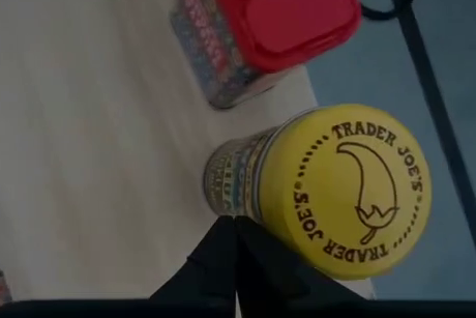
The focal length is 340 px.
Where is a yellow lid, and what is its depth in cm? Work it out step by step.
Location: (346, 185)
Opposite edges: (282, 133), (415, 241)
Apparent size = √((415 - 282)² + (241 - 133)²) = 171 px
Actual size ≈ 5.0 cm
Distance = focal length × actual size / apparent size = 340 × 5.0 / 171 = 9.9 cm
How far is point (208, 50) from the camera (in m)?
0.149
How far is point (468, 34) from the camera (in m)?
1.266
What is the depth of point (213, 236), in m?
0.087
